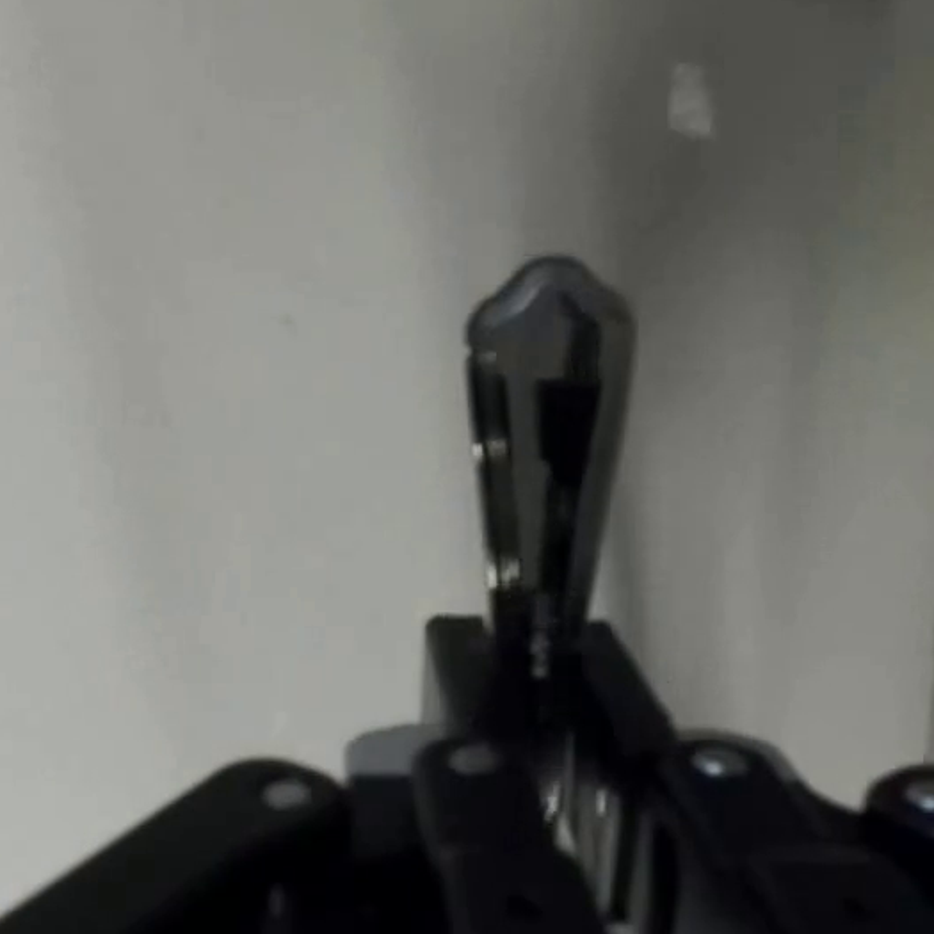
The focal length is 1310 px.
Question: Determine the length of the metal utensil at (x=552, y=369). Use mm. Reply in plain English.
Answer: I'd put the metal utensil at (x=552, y=369) at 50 mm.

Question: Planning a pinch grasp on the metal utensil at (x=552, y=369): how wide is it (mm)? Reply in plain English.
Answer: Roughly 16 mm.

